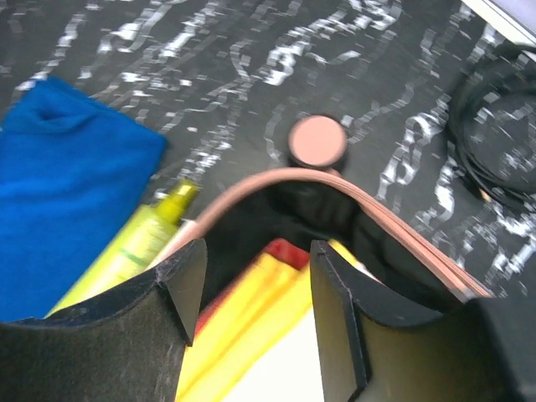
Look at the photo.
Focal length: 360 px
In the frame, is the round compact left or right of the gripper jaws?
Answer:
Right.
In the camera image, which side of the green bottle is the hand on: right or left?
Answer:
Right.
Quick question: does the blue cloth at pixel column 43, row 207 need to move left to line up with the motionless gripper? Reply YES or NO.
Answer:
NO.
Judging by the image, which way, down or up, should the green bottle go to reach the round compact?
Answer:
Up.
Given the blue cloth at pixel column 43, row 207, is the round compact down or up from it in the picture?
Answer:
Up.
